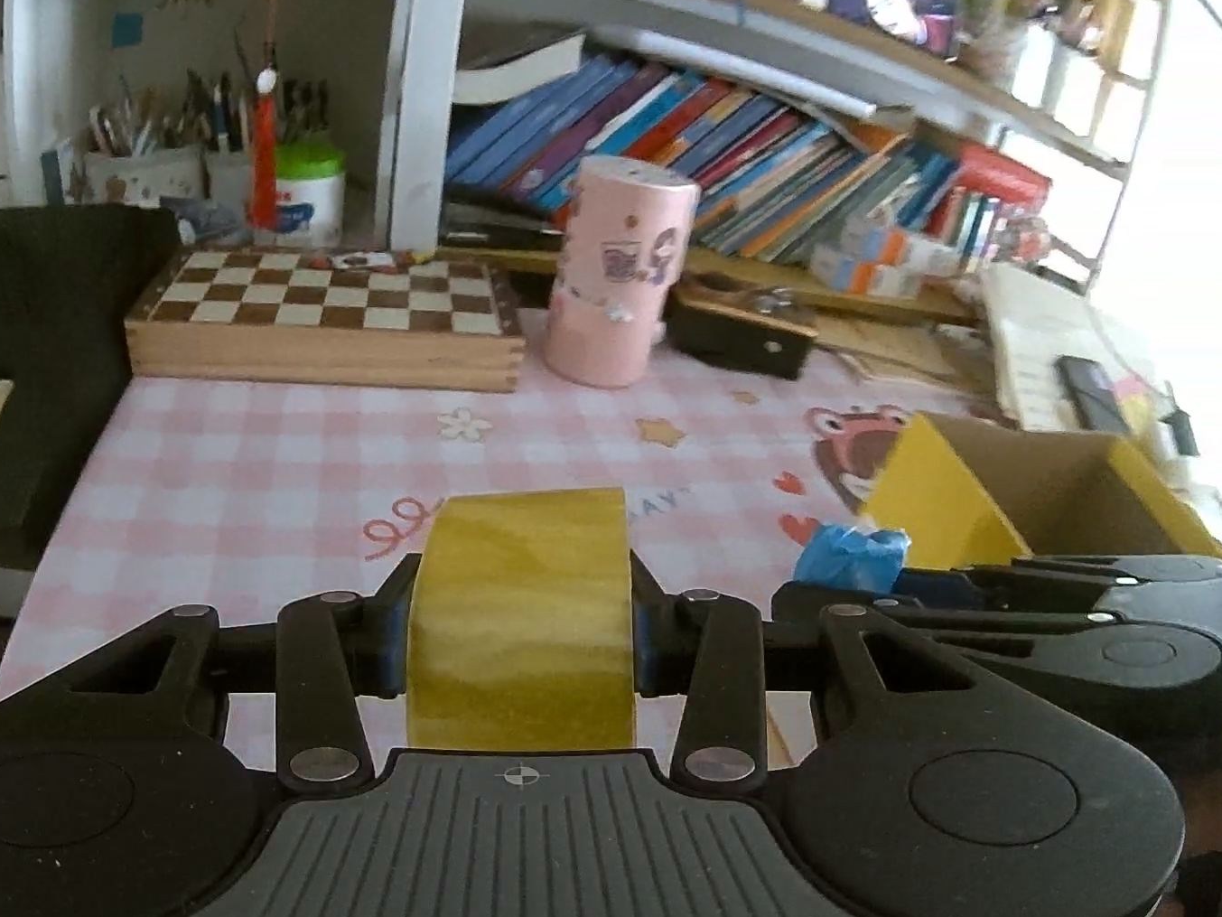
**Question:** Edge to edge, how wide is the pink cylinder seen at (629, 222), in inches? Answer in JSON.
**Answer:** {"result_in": 3.3}

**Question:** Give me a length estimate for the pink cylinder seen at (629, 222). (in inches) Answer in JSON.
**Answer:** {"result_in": 6.7}

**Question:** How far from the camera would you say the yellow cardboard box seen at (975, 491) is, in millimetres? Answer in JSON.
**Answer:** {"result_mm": 273}

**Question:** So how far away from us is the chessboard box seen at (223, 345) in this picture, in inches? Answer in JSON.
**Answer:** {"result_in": 17.1}

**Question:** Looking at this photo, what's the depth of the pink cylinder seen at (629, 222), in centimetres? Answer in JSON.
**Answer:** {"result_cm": 44.9}

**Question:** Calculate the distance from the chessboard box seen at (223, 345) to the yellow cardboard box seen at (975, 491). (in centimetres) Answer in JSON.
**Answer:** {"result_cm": 46.3}

